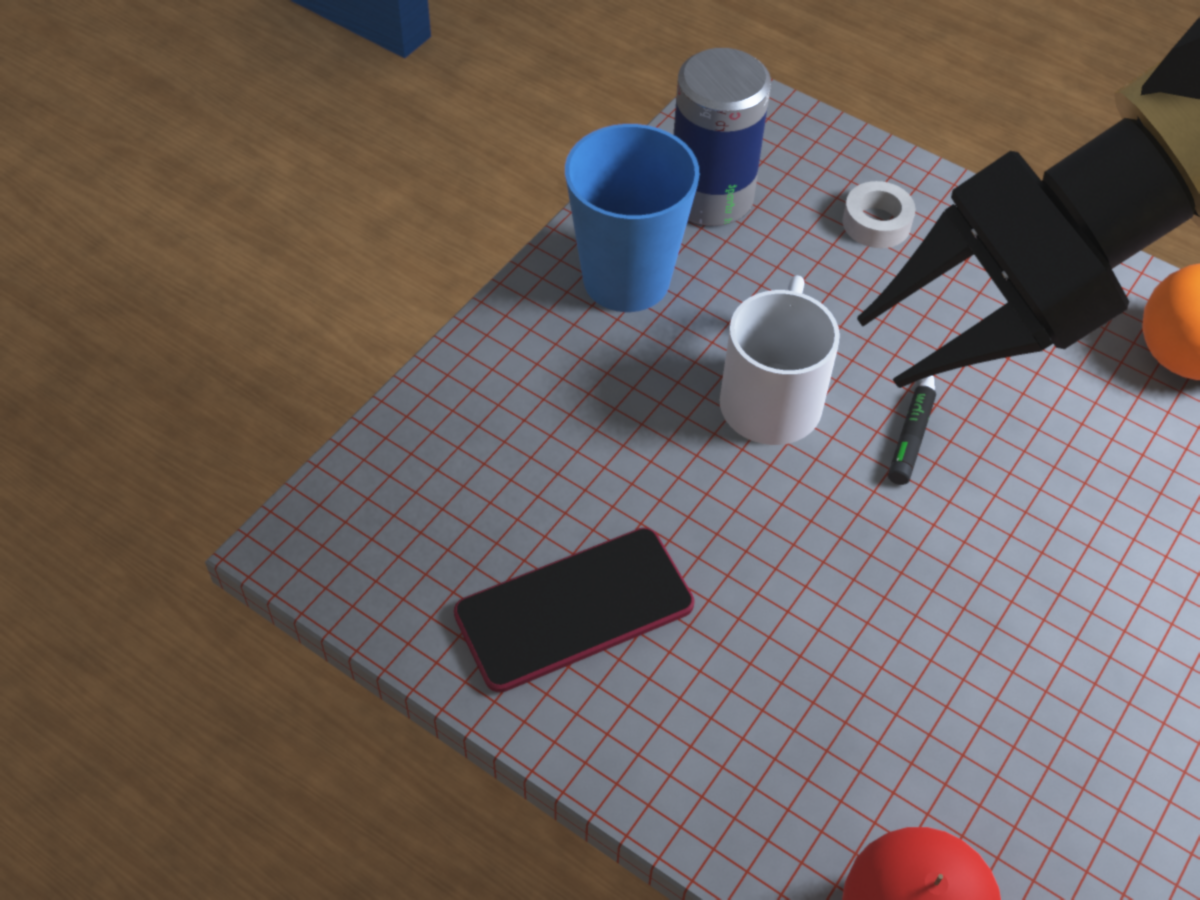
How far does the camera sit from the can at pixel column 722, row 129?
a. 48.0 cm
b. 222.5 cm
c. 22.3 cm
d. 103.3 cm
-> d
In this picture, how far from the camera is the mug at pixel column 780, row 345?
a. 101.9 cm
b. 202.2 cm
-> a
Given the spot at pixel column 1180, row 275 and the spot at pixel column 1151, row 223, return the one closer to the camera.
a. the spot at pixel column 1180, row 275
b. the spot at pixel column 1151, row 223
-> b
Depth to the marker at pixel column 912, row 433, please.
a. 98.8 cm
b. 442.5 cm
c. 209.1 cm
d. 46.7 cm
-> a
